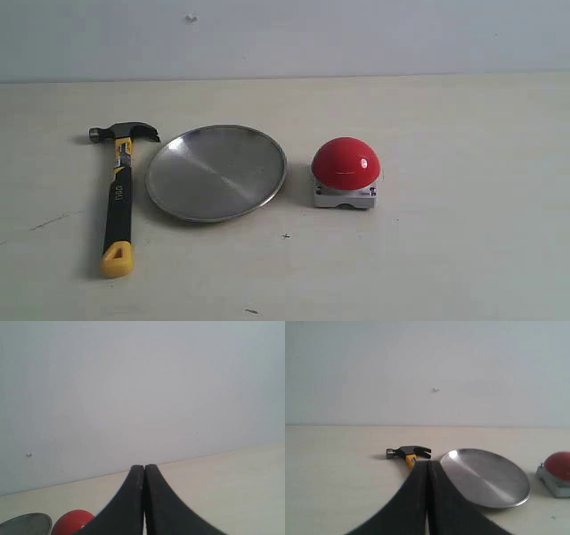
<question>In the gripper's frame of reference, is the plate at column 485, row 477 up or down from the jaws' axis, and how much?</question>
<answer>down: 22.8 centimeters</answer>
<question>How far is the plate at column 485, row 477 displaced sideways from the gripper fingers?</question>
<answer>right: 13.1 centimeters</answer>
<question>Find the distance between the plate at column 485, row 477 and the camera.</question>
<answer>49.6 centimeters</answer>
